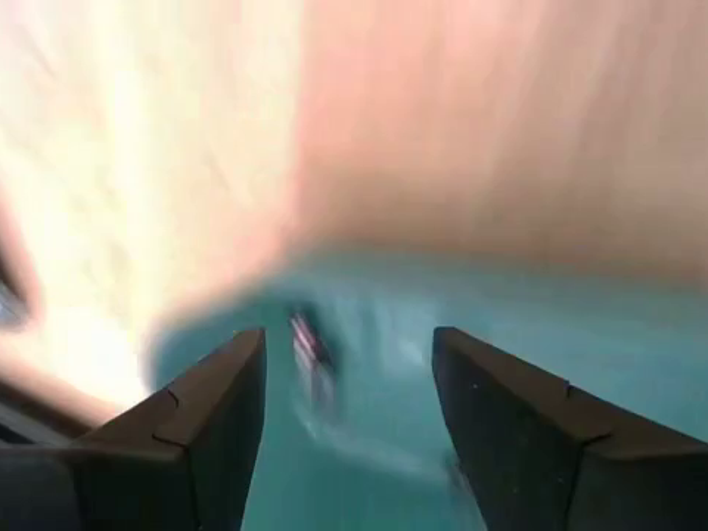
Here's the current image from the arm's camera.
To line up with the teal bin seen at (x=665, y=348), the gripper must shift right.
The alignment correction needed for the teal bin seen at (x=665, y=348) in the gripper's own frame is 111 millimetres right and 24 millimetres down.
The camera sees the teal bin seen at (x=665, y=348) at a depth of 160 millimetres.
